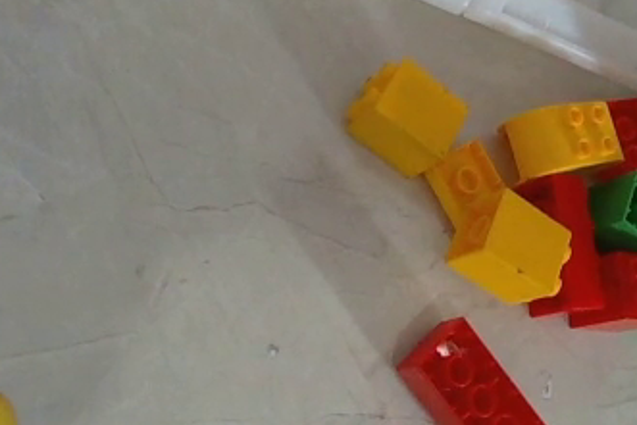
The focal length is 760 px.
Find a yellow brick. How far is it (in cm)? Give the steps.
Position in the image: (405, 116)
Edges: (364, 85), (449, 149)
Size in pixels = √((449 − 364)² + (149 − 85)²) = 106 px
Real size ≈ 4.7 cm
Depth = focal length × real size ÷ size in pixels = 760 × 4.7 ÷ 106 = 33.7 cm
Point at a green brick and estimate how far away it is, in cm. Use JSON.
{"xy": [636, 212], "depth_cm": 36.7}
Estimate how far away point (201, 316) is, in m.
0.290
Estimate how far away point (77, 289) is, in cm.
27.3
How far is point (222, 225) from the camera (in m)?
0.306
